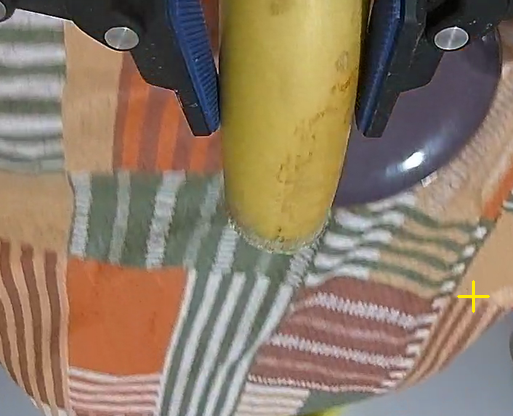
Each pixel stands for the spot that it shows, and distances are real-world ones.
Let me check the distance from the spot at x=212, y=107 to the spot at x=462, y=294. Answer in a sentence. It comes to 45.7 cm.
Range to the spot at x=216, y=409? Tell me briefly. Roughly 55.2 cm from the viewpoint.
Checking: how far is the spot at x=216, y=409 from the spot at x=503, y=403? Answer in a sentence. I get 124.9 cm.
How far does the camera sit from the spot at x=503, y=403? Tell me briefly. 129.2 cm.
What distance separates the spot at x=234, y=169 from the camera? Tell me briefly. Around 12.2 cm.
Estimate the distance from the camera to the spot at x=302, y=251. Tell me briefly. Around 40.4 cm.
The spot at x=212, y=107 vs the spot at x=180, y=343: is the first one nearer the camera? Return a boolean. true
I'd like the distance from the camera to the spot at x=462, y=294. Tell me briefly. About 47.4 cm from the camera.
